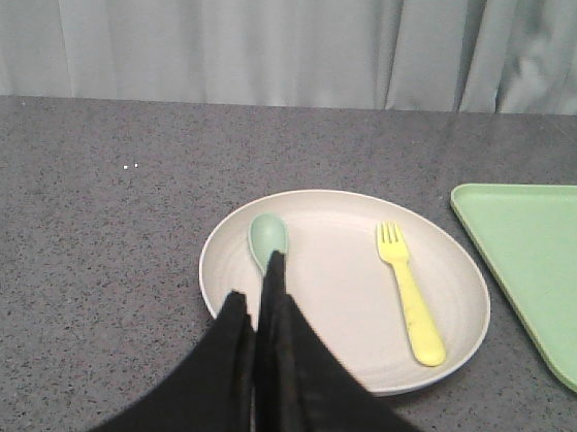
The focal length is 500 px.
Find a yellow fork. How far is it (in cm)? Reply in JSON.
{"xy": [409, 295], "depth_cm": 40.9}
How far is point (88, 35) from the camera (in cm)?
66.5
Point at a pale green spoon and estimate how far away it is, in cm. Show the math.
Location: (268, 237)
Edge pixels: (250, 250), (286, 232)
Size in pixels = √((286 − 250)² + (250 − 232)²) = 40 px
True size ≈ 3.7 cm
Depth = focal length × true size ÷ size in pixels = 500 × 3.7 ÷ 40 = 46.2 cm
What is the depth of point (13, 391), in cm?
33.5
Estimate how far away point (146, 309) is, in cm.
39.8
